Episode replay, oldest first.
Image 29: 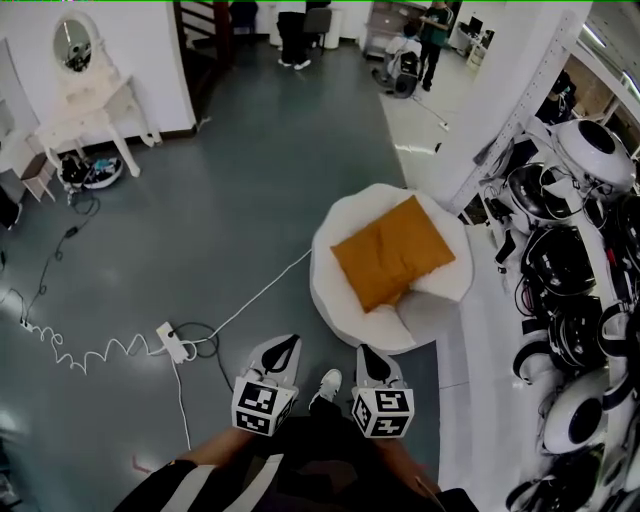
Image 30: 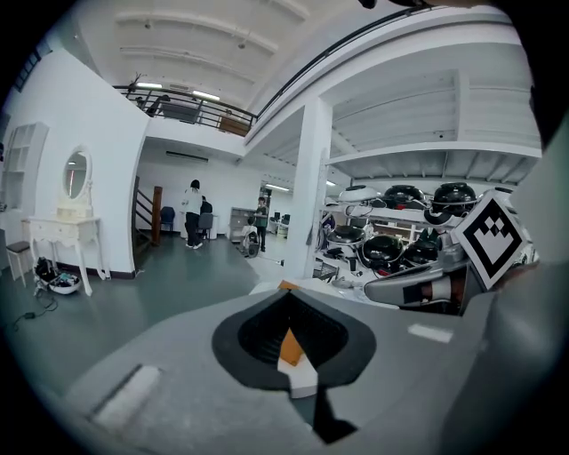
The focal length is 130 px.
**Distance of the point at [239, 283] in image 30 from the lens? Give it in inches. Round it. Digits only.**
70

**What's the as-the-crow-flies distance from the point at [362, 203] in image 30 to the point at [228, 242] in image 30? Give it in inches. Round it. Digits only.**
146

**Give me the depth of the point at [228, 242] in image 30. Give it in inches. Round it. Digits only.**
148

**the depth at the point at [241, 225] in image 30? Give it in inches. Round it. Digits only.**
174

